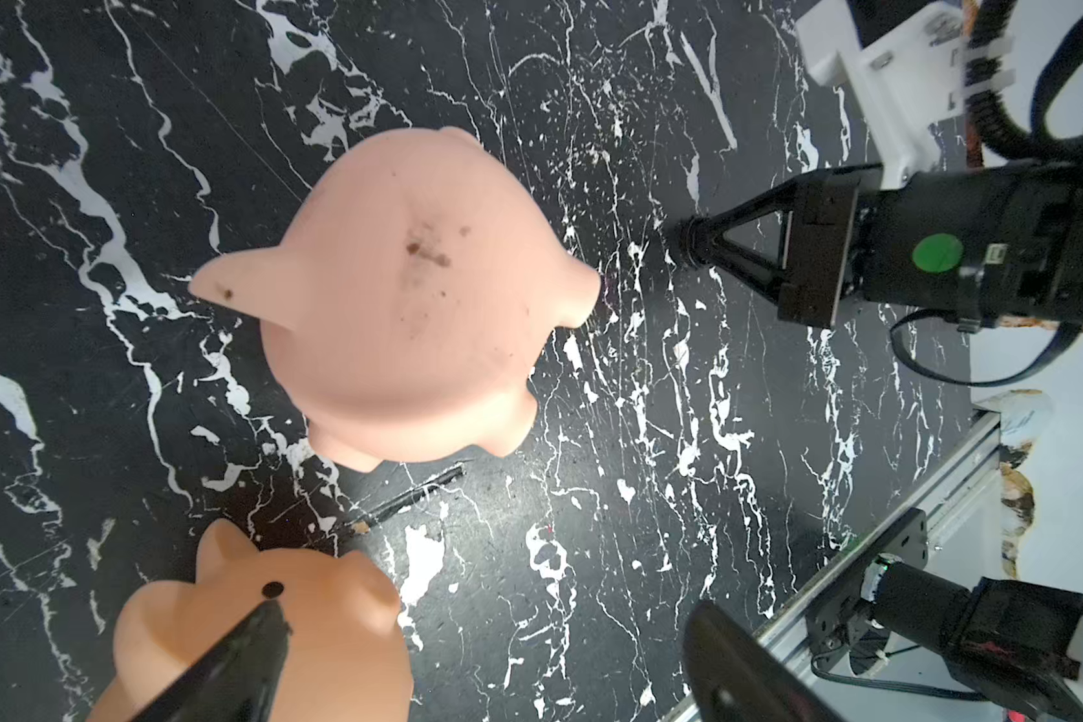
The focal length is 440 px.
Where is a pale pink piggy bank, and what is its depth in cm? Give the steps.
Position in the image: (419, 281)
Edge pixels: (315, 185), (520, 443)
Size in pixels = sqrt((520 - 315)^2 + (443 - 185)^2) = 330 px
Actual size ≈ 10.2 cm
Depth = focal length * actual size / size in pixels = 440 * 10.2 / 330 = 13.6 cm
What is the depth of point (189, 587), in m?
0.14
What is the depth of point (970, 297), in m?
0.18
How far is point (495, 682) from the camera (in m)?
0.27
